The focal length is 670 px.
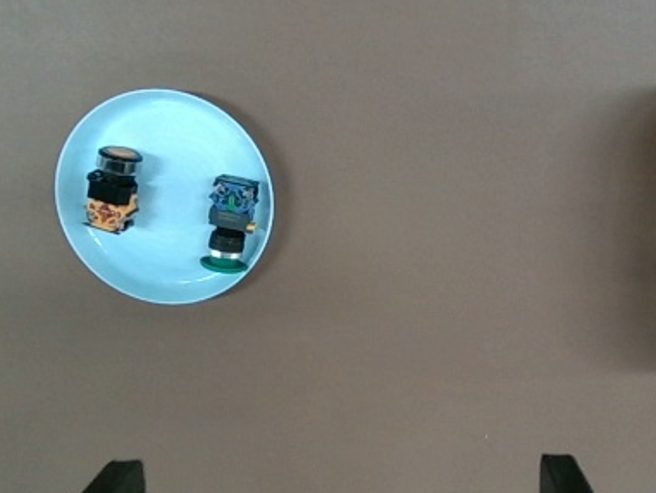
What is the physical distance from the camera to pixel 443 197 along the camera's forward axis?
1.859ft

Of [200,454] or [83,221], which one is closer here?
[83,221]

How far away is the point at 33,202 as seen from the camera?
60.8 centimetres

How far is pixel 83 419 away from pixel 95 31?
35.9cm

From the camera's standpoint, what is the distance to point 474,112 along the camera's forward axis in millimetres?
544

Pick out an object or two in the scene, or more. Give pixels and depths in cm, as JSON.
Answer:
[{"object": "plate", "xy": [167, 281], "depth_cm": 61.0}, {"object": "orange switch", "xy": [112, 192], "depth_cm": 56.5}]

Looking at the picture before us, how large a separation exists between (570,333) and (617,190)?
0.135 meters

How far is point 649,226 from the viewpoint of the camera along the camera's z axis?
1.817 ft

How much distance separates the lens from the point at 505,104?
53.9cm

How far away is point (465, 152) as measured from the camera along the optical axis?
55.4cm

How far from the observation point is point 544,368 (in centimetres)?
60.0

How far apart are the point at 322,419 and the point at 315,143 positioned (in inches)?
10.21

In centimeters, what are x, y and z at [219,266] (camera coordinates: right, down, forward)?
(-9.0, 1.6, 57.3)

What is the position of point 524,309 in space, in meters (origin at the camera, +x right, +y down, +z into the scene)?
(0.176, 0.056, 0.587)

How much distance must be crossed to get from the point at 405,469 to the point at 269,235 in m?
0.261

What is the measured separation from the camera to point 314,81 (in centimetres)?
55.2

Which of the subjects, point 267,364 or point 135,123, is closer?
point 135,123

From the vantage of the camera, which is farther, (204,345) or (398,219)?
(204,345)
